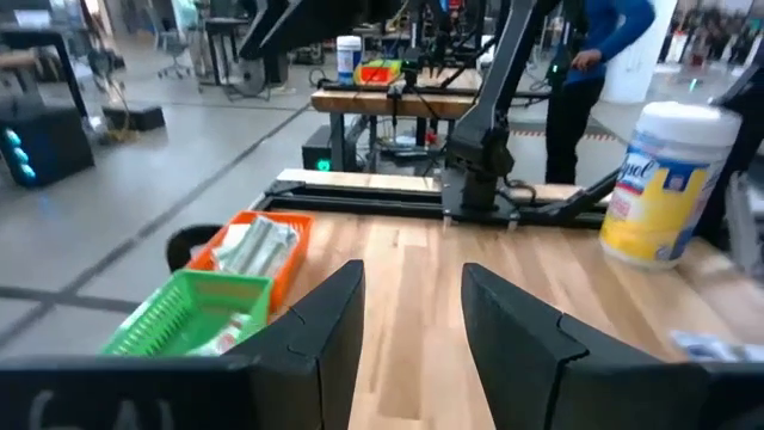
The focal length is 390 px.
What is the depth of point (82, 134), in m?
2.938
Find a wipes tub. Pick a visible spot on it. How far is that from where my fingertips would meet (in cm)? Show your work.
Where the fingertips would meet: pixel (420, 286), depth ≈ 11.0 cm
Wipes tub: pixel (663, 179), depth ≈ 48.1 cm
Ahead = object depth - fingertip depth = 48.1 - 11.0 = 37.1 cm
Right of the fingertips ≈ 34.0 cm
Down from the fingertips ≈ -6.7 cm
Distance = √(ahead² + right² + down²) = √(37.1² + 34.0² + (-6.7)²) = 50.8 cm
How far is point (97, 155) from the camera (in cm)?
330.0
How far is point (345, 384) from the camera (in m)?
0.076
